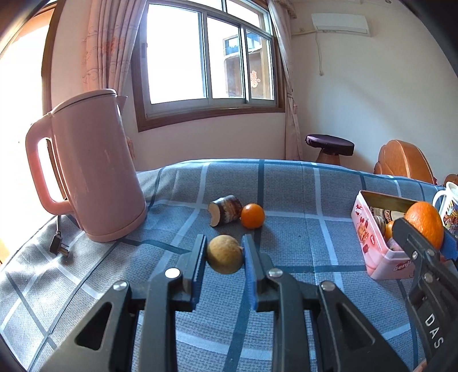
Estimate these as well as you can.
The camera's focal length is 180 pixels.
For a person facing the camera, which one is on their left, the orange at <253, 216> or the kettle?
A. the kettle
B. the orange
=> B
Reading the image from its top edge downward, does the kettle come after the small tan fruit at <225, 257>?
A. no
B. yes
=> A
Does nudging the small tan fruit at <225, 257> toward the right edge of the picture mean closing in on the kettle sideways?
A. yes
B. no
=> B
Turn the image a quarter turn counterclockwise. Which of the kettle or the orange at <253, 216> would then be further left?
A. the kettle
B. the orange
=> A
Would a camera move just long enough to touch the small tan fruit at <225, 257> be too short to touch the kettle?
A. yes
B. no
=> A
